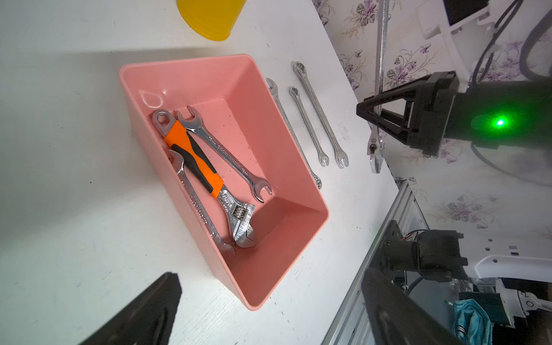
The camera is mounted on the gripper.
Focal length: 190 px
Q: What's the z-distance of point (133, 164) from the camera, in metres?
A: About 0.218 metres.
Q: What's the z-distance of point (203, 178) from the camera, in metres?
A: About 0.248 metres.
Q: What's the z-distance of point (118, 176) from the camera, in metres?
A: About 0.207 metres.
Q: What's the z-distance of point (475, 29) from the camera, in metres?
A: About 0.180 metres.
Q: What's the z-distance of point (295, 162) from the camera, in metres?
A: About 0.275 metres.
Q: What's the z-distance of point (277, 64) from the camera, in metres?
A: About 0.414 metres.
